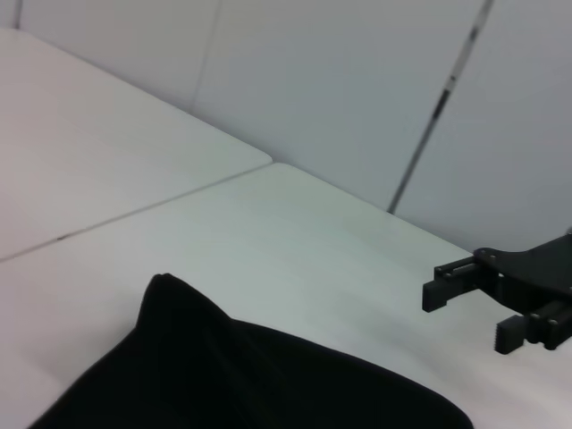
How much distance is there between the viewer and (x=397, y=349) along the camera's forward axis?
0.49 meters

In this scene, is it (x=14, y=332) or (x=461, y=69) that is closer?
(x=14, y=332)

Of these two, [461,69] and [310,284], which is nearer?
[310,284]

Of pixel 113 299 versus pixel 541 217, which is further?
pixel 541 217

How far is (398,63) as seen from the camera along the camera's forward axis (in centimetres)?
73.9

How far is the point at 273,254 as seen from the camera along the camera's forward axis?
0.57 metres

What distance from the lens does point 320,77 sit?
78.7 cm

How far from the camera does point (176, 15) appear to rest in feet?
2.78

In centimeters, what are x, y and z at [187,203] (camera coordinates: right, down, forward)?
(-10.3, -1.5, 60.4)

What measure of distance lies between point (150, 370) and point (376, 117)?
53.0cm

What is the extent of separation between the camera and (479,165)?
0.74 m

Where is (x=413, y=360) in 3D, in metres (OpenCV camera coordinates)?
(0.117, 0.127, 0.483)

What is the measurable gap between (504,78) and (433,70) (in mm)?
89

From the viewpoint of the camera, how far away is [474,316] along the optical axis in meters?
0.59

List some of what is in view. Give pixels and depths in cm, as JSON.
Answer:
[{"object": "shirt", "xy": [223, 375], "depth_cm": 35.7}]

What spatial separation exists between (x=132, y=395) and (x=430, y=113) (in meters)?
0.56

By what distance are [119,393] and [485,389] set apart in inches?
12.49

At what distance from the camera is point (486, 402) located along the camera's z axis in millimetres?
463
